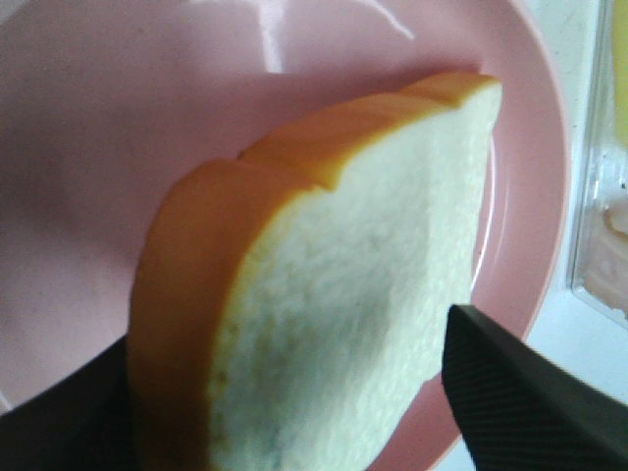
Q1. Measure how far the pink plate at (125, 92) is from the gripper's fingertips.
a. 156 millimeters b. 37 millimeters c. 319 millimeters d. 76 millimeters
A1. d.

